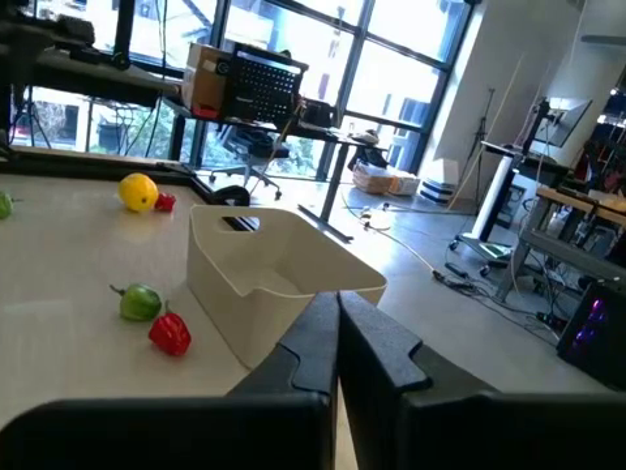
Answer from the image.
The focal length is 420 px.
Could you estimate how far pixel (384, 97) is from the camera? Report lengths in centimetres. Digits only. 484.7
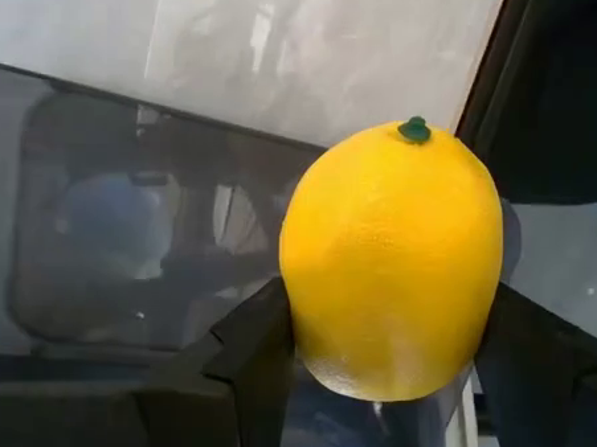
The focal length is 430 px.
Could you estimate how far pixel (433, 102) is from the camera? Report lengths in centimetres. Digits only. 21.2
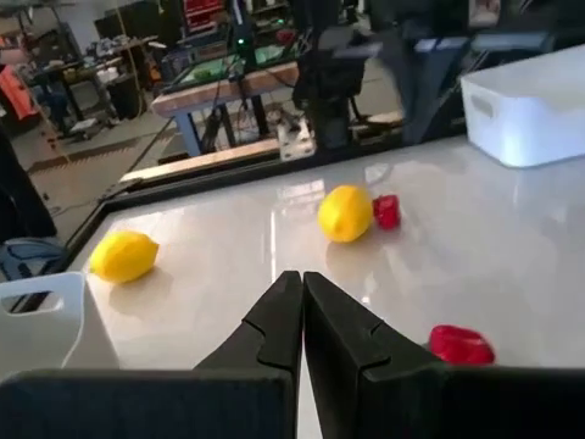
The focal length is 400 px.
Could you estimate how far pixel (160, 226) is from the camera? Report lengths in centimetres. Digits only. 51.1
